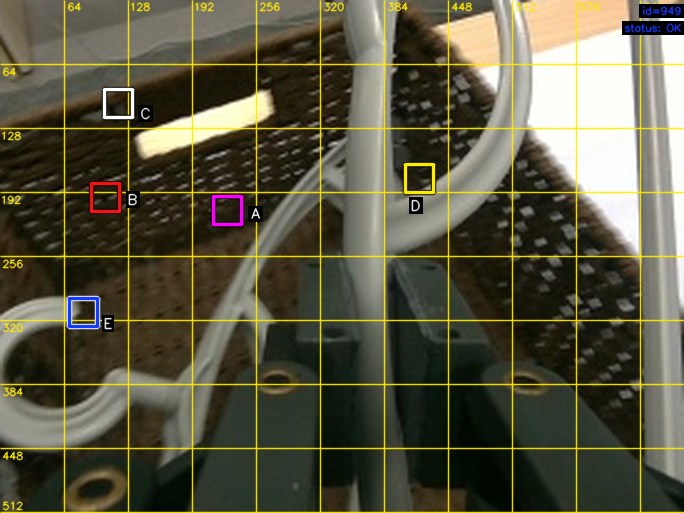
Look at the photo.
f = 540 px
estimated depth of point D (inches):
14.8
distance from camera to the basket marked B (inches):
12.4
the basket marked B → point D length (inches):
8.0
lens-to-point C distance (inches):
10.9
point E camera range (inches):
13.0
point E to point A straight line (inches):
4.4
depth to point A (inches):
14.4
